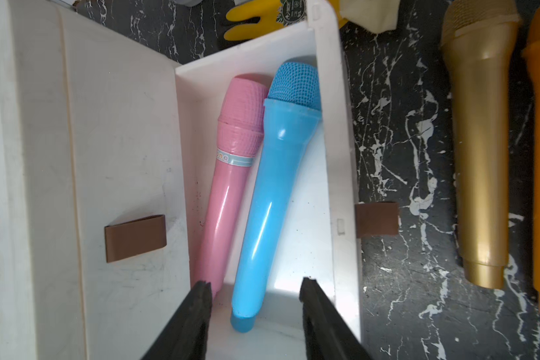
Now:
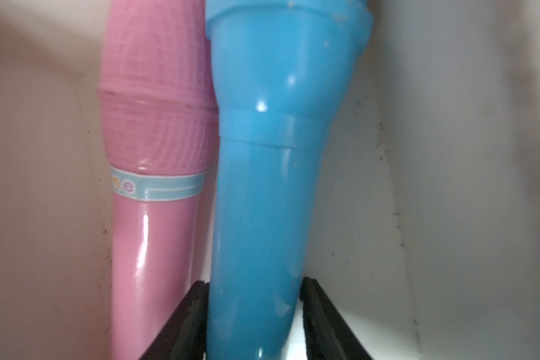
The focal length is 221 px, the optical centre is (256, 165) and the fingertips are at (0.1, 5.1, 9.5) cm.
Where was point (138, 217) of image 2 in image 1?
[227, 171]
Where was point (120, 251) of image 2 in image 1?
[218, 183]
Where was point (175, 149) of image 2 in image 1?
[245, 146]
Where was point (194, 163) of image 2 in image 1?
[250, 152]
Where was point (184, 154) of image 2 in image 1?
[248, 148]
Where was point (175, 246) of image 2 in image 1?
[239, 186]
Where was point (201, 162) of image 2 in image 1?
[253, 152]
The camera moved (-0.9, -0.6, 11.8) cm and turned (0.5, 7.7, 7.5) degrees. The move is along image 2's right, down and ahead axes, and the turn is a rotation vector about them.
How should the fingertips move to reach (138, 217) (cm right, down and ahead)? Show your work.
In image 1: (227, 171)
Lens distortion: small
With the camera's turn undone = (227, 171) rotated by (-0.5, -7.7, -7.5) degrees = (197, 179)
Parallax in x = 197 - 138 = 59 px
Pixels from centre = 197 - 256 = -59 px
Depth = (focal length · move right - pixels from centre · move ahead) / parallax = (221 · (-0.9) - (-59) · 11.8) / 59 = (-198.9 - (-696.2)) / 59 = 497.3 / 59 = 8.4 cm
Right of the camera ≈ -4.5 cm
Down from the camera ≈ 1.8 cm
Offset = (right, down, depth) - fingertips = (-4.5, 1.8, 8.4) - (0.1, 5.1, 9.5) = (-4.6, -3.3, -1.1) cm
Between the fingers? no
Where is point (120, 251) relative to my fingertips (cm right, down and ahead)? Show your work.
In image 1: (218, 183)
Lens distortion: small
With the camera's turn undone = (218, 183) rotated by (-0.5, -7.7, -7.5) degrees = (189, 193)
Parallax in x = 189 - 120 = 69 px
Pixels from centre = 189 - 256 = -67 px
Depth = (focal length · move right - pixels from centre · move ahead) / parallax = (221 · (-0.9) - (-67) · 11.8) / 69 = (-198.9 - (-790.6)) / 69 = 591.7 / 69 = 8.6 cm
Right of the camera ≈ -5.3 cm
Down from the camera ≈ 3.1 cm
Offset = (right, down, depth) - fingertips = (-5.3, 3.1, 8.6) - (0.1, 5.1, 9.5) = (-5.4, -2.0, -0.9) cm
Between the fingers? no
